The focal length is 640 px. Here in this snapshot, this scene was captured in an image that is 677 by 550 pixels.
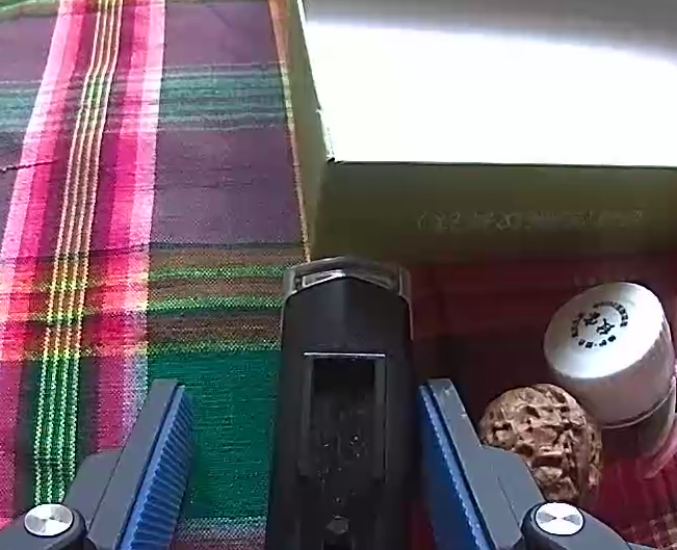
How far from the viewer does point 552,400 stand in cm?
11.5

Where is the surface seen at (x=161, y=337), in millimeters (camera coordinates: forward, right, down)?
(135, -38, 14)

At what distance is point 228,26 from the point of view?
197mm

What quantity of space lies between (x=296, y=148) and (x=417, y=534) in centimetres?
9.8

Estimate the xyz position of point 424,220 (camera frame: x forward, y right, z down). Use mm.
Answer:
(137, 19, -12)

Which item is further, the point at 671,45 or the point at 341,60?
the point at 671,45

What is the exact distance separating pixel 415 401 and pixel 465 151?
0.279ft

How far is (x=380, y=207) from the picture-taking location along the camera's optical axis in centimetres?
13.2

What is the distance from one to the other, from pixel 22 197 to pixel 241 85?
71 mm

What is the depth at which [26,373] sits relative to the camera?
127 mm

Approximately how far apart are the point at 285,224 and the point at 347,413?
60 millimetres

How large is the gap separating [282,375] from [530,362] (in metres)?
0.060

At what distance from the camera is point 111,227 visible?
0.488 ft

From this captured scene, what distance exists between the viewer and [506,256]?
0.154 metres

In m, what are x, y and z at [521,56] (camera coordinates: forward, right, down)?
(0.202, 0.063, -0.073)

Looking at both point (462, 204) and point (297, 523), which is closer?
point (297, 523)

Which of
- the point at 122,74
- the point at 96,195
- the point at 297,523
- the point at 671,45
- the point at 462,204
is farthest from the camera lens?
the point at 671,45

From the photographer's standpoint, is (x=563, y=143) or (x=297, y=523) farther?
(x=563, y=143)

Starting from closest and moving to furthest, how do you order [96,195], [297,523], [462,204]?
[297,523]
[462,204]
[96,195]

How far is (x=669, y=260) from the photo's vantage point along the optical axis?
0.534 ft

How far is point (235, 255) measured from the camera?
0.148 meters

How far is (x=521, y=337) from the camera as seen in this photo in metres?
0.145

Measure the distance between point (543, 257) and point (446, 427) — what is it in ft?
0.226
